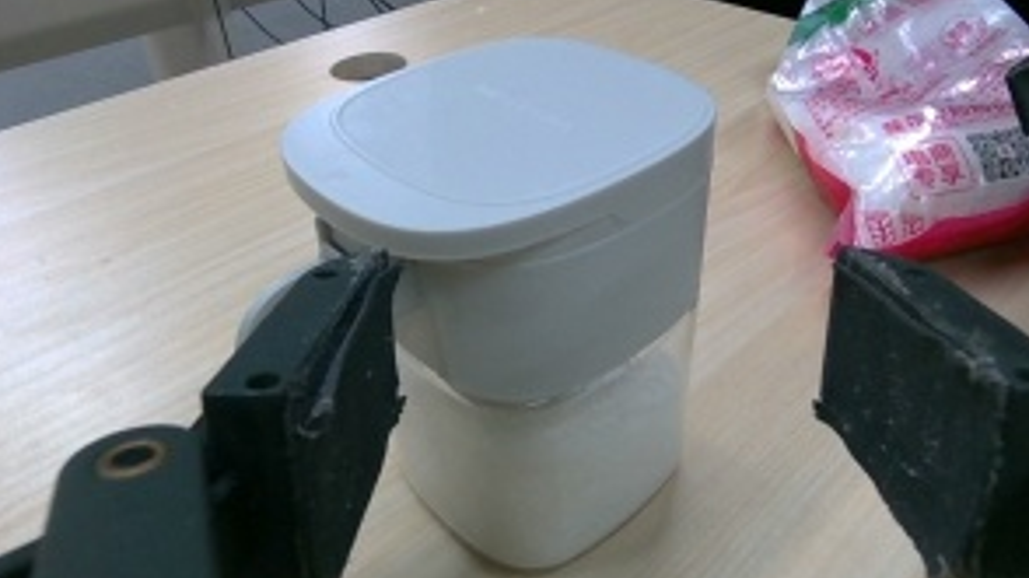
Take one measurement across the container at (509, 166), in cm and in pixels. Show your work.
Real size ~ 12.8 cm
Edges: (465, 49), (642, 506)
Size in pixels = sqrt((642 - 465)**2 + (506 - 49)**2) = 490 px
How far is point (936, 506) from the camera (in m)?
0.078
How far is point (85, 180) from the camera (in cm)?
37.7
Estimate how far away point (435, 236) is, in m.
0.132
